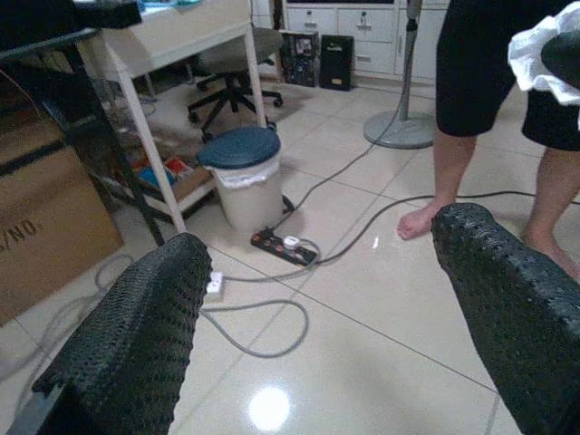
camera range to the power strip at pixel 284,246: 1222mm
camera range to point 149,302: 68mm
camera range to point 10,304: 1095mm
